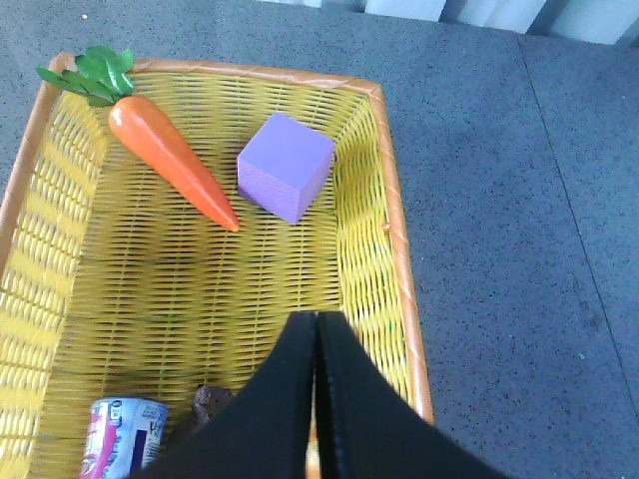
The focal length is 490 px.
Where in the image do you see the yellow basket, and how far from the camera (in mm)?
[60,289], 369 mm

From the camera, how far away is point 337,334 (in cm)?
9.9

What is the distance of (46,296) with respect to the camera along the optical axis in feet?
1.162

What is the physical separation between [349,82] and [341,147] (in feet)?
0.197

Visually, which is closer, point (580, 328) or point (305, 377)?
point (305, 377)

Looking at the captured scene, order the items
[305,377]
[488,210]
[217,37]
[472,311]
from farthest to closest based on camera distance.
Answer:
[217,37], [488,210], [472,311], [305,377]

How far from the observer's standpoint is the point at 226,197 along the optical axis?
1.387ft

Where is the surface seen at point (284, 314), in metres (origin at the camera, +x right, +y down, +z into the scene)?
(-0.026, 0.070, 0.398)

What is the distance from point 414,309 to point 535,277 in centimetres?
17.4

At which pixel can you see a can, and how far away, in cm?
(125, 439), 29.8 cm

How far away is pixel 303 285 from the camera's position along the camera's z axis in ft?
1.360

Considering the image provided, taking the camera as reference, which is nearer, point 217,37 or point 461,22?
point 217,37

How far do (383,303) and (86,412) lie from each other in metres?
0.223

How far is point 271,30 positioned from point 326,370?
0.535 meters

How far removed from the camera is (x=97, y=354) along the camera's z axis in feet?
1.186

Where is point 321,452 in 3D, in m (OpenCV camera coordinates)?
(0.001, 0.042, 0.092)

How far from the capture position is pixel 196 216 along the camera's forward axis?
428 millimetres

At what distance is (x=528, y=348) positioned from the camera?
427 millimetres

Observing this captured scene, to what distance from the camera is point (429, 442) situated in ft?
0.212
